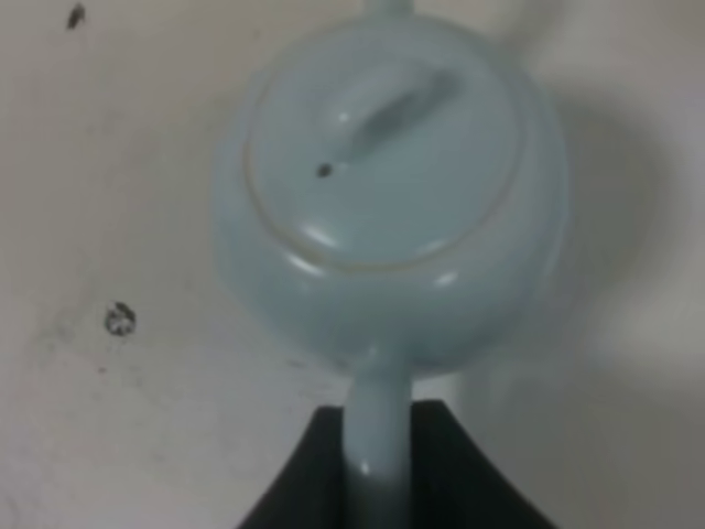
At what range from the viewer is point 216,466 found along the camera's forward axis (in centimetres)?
18.0

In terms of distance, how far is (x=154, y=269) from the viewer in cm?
19.9

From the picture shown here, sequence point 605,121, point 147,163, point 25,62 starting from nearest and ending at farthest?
point 605,121, point 147,163, point 25,62

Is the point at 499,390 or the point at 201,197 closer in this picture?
the point at 499,390

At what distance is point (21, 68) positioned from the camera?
0.231 m

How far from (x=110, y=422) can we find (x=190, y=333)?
32mm

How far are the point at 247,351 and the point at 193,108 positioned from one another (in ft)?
0.263

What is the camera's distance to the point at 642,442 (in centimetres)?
16.2

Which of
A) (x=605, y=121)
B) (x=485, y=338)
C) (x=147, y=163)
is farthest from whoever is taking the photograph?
(x=147, y=163)

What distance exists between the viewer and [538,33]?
19.8 centimetres

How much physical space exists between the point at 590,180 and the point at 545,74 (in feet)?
0.114

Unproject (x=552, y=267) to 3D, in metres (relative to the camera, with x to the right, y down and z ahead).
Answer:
(0.052, 0.000, 0.176)

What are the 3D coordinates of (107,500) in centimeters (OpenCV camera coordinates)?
(-6.7, 6.3, 18.3)

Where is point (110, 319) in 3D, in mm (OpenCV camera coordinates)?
(-72, 16, 198)

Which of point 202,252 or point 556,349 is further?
point 202,252

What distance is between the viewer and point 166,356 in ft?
0.628

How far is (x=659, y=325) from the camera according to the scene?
0.554ft

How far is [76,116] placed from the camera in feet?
0.723

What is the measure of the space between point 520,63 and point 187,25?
108 millimetres

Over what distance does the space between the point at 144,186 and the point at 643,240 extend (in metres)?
0.144

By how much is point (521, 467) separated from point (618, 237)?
0.065 meters

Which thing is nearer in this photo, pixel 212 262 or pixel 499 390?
pixel 499 390

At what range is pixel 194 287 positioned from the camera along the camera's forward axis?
19.5 cm
